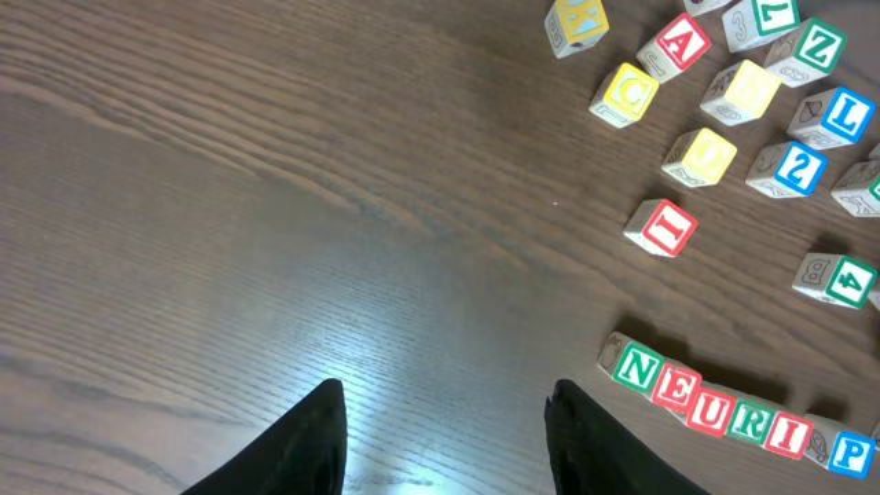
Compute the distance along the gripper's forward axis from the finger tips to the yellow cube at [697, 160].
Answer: 23.0 centimeters
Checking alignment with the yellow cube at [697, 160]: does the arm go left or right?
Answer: right
